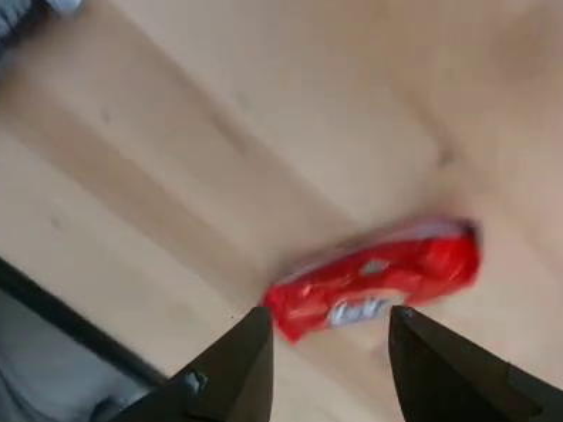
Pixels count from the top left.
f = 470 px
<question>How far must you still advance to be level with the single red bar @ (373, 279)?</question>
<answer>5.8 cm</answer>
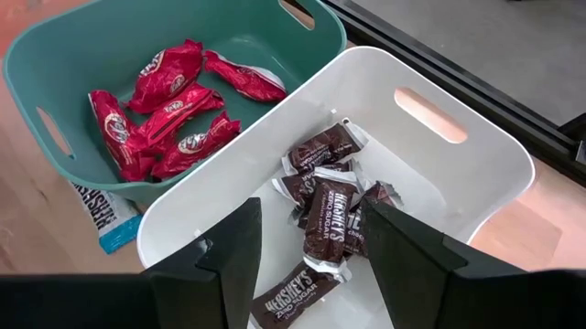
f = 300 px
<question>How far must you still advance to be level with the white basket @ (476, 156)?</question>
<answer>8.8 cm</answer>
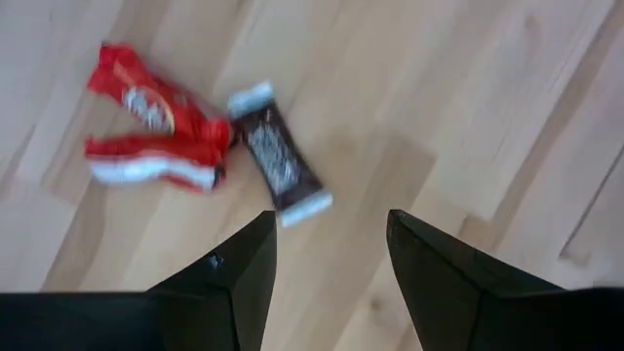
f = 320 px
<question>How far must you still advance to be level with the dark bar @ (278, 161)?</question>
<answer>6.6 cm</answer>
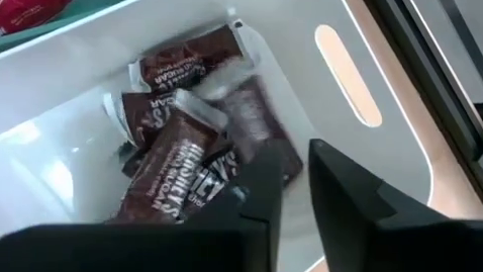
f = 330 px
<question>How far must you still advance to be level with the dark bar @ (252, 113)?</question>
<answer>8.4 cm</answer>
